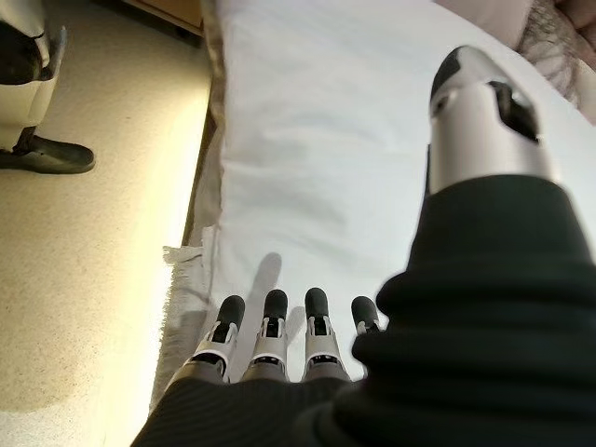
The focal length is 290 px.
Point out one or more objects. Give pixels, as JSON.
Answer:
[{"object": "duvet", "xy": [335, 149]}]

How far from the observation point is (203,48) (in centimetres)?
91.1

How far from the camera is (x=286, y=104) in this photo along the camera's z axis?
0.340 metres

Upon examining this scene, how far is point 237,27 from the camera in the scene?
14.88 inches

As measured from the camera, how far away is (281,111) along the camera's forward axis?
33.6cm
